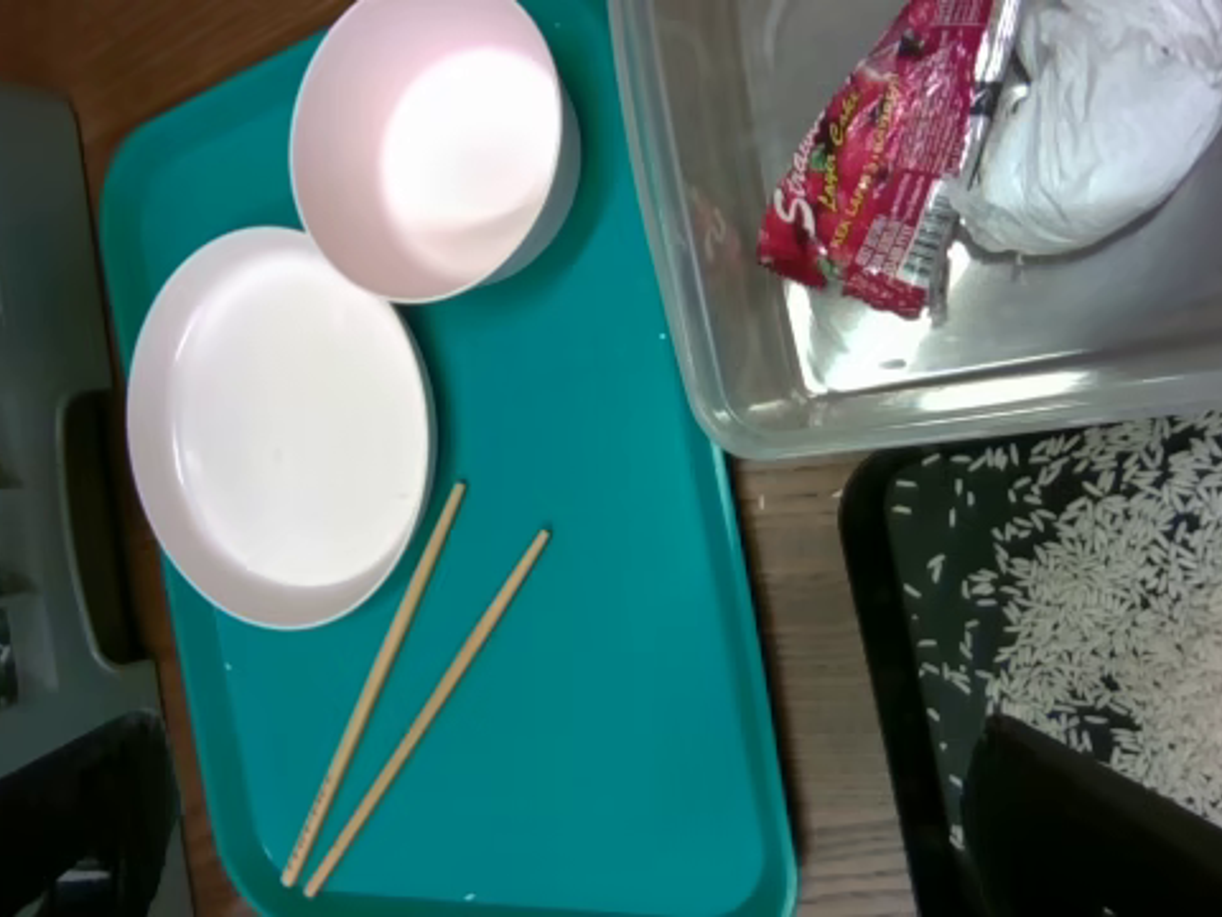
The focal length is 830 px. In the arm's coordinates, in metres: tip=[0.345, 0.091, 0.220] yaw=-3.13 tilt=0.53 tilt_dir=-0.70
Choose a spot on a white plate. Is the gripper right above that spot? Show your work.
White plate: at (276, 393)
Spot straight below the gripper: (817, 499)
Gap right in the image ≈ -0.255 m
Gap up in the image ≈ 0.036 m
Image right, in the arm's axes = (cos(yaw), sin(yaw)) = (cos(-3.13), sin(-3.13)) = (-1.000, -0.012)
Image up, in the arm's axes = (-sin(yaw), cos(yaw)) = (0.012, -1.000)
Move = gap right × image right + gap up × image up = -0.255 × (-1.000, -0.012) + 0.036 × (0.012, -1.000) = (0.255, -0.033) m
Target = tip + move = (0.345, 0.091) + (0.255, -0.033) = (0.600, 0.058) m
Distance to move = √(0.255² + (-0.033)²) = 0.257 m
Lined up (within 0.02 m)? 0.257 ≥ 0.02, so no
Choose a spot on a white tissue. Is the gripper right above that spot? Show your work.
White tissue: at (1095, 149)
Spot straight below the gripper: (817, 499)
Gap right in the image ≈ 0.075 m
Gap up in the image ≈ 0.106 m
Image right, in the arm's axes = (cos(yaw), sin(yaw)) = (cos(-3.13), sin(-3.13)) = (-1.000, -0.012)
Image up, in the arm's axes = (-sin(yaw), cos(yaw)) = (0.012, -1.000)
Move = gap right × image right + gap up × image up = 0.075 × (-1.000, -0.012) + 0.106 × (0.012, -1.000) = (-0.074, -0.107) m
Target = tip + move = (0.345, 0.091) + (-0.074, -0.107) = (0.271, -0.016) m
Distance to move = √((-0.074)² + (-0.107)²) = 0.130 m
Lined up (within 0.02 m)? 0.130 ≥ 0.02, so no
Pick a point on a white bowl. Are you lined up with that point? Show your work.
White bowl: at (434, 128)
Spot straight below the gripper: (817, 499)
Gap right in the image ≈ -0.160 m
Gap up in the image ≈ 0.149 m
Image right, in the arm's axes = (cos(yaw), sin(yaw)) = (cos(-3.13), sin(-3.13)) = (-1.000, -0.012)
Image up, in the arm's axes = (-sin(yaw), cos(yaw)) = (0.012, -1.000)
Move = gap right × image right + gap up × image up = -0.160 × (-1.000, -0.012) + 0.149 × (0.012, -1.000) = (0.162, -0.147) m
Target = tip + move = (0.345, 0.091) + (0.162, -0.147) = (0.507, -0.056) m
Distance to move = √(0.162² + (-0.147)²) = 0.219 m
Lined up (within 0.02 m)? 0.219 ≥ 0.02, so no
